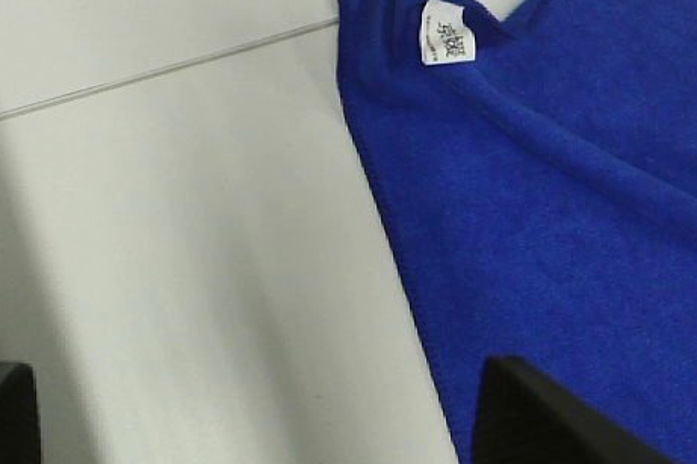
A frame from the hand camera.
(1) To put the royal-blue towel at pixel (555, 176) where the white tag is, should it go right or left in the photo?
Solution: left
(2) To reach the white tag, which vertical direction in the picture must the royal-blue towel at pixel (555, 176) travel?
Solution: up
(3) Hey, can you tell me if the white tag is narrower than 1.3 cm? Answer yes or no.
Solution: no
